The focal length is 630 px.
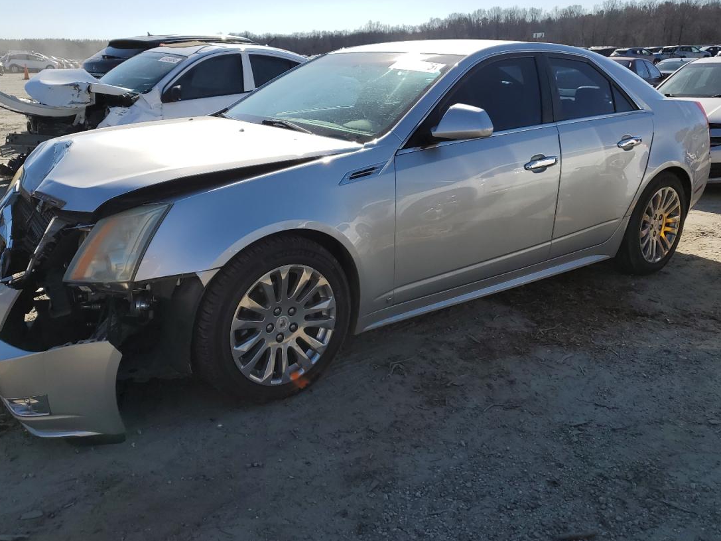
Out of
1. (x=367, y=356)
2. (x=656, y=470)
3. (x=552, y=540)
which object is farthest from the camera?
(x=367, y=356)

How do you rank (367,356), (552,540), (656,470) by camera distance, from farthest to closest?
(367,356)
(656,470)
(552,540)

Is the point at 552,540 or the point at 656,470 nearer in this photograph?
the point at 552,540

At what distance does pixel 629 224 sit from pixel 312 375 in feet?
9.20

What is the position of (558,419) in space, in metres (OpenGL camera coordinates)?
(0.96, -0.72, -3.13)

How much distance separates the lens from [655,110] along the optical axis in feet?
15.3

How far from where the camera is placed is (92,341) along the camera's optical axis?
8.33ft

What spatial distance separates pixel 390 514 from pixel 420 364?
4.13 ft

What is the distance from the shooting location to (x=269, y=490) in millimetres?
2556

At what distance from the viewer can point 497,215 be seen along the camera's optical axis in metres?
3.69

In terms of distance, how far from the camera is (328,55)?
459 cm

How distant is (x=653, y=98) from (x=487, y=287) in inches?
82.1

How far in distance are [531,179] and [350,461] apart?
2027 mm

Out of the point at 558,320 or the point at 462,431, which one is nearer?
the point at 462,431

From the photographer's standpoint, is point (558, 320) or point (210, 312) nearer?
point (210, 312)

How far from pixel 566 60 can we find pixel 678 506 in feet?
9.56

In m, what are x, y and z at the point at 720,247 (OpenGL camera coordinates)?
(3.28, 0.21, -5.89)

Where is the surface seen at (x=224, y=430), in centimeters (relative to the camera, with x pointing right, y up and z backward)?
(-63, -74, -292)

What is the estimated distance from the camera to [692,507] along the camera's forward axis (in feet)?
8.37

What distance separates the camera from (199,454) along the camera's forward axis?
275 centimetres

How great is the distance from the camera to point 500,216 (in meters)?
3.71

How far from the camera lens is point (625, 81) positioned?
4.58m

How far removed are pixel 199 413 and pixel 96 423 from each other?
54cm
